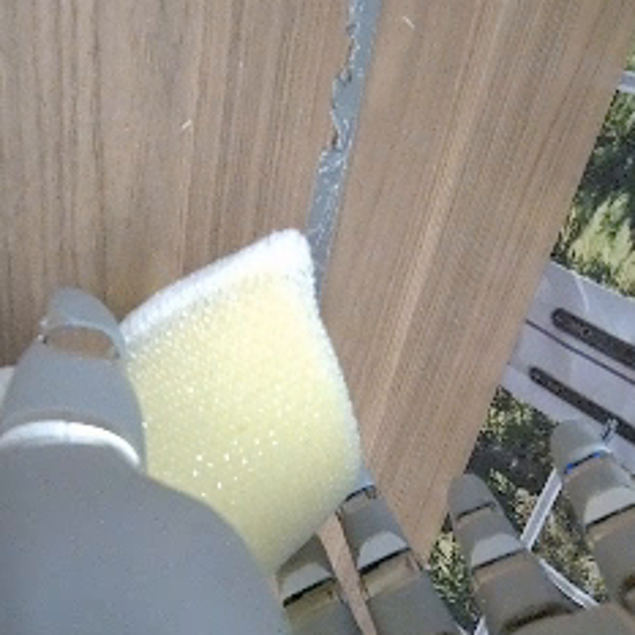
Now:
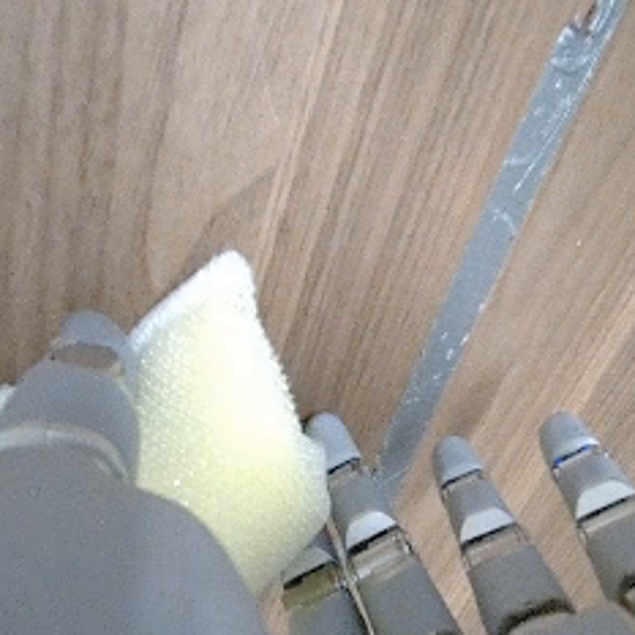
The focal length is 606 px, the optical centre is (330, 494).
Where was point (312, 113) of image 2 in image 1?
[183, 257]
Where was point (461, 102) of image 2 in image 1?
[270, 214]
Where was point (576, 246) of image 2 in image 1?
[366, 258]
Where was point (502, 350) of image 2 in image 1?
[335, 335]
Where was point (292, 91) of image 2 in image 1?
[170, 251]
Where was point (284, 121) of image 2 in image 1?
[169, 267]
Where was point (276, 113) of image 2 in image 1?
[164, 265]
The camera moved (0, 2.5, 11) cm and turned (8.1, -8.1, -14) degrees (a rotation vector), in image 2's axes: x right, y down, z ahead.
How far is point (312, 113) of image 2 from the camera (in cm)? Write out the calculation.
In image 1: (183, 257)
Lens distortion: small, but non-square pixels can throw off triangulation
Estimated depth ≈ 14.3 cm
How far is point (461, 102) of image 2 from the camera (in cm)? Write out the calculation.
In image 1: (270, 214)
Lens distortion: small, but non-square pixels can throw off triangulation
Estimated depth ≈ 16.0 cm
